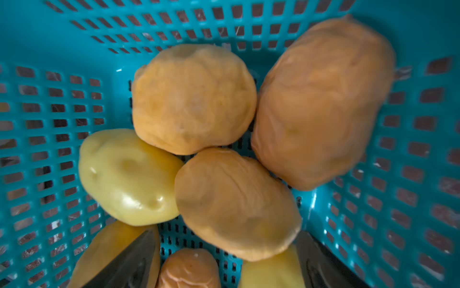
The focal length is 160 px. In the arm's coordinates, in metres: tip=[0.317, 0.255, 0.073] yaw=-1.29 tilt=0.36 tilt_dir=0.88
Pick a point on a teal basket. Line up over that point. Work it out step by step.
Teal basket: at (384, 215)
Spot straight below the gripper: (225, 237)
Gap right in the picture ≈ 0.084 m
Gap up in the picture ≈ 0.017 m
Picture right, in the arm's axes = (cos(yaw), sin(yaw)) = (cos(-1.29), sin(-1.29)) = (0.277, -0.961)
Picture up, in the arm's axes = (-sin(yaw), cos(yaw)) = (0.961, 0.277)
Move = gap right · picture right + gap up · picture up = 0.084 · (0.277, -0.961) + 0.017 · (0.961, 0.277) = (0.040, -0.076) m
Target = tip + move = (0.317, 0.255) + (0.040, -0.076) = (0.357, 0.179) m
Distance to move = √(0.040² + (-0.076)²) = 0.086 m
Lined up to begin with (within 0.02 m)? 0.086 ≥ 0.02, so no
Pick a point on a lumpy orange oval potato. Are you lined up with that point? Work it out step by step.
Lumpy orange oval potato: at (326, 86)
Spot straight below the gripper: (225, 237)
Gap right in the picture ≈ 0.045 m
Gap up in the picture ≈ 0.077 m
Picture right, in the arm's axes = (cos(yaw), sin(yaw)) = (cos(-1.29), sin(-1.29)) = (0.277, -0.961)
Picture up, in the arm's axes = (-sin(yaw), cos(yaw)) = (0.961, 0.277)
Move = gap right · picture right + gap up · picture up = 0.045 · (0.277, -0.961) + 0.077 · (0.961, 0.277) = (0.086, -0.022) m
Target = tip + move = (0.317, 0.255) + (0.086, -0.022) = (0.403, 0.233) m
Distance to move = √(0.086² + (-0.022)²) = 0.089 m
Lined up (within 0.02 m)? 0.089 ≥ 0.02, so no
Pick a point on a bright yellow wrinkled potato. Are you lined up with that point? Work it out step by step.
Bright yellow wrinkled potato: at (127, 170)
Spot straight below the gripper: (225, 237)
Gap right in the picture ≈ -0.074 m
Gap up in the picture ≈ 0.030 m
Picture right, in the arm's axes = (cos(yaw), sin(yaw)) = (cos(-1.29), sin(-1.29)) = (0.277, -0.961)
Picture up, in the arm's axes = (-sin(yaw), cos(yaw)) = (0.961, 0.277)
Move = gap right · picture right + gap up · picture up = -0.074 · (0.277, -0.961) + 0.030 · (0.961, 0.277) = (0.008, 0.079) m
Target = tip + move = (0.317, 0.255) + (0.008, 0.079) = (0.325, 0.334) m
Distance to move = √(0.008² + 0.079²) = 0.079 m
Lined up (within 0.02 m)? 0.079 ≥ 0.02, so no
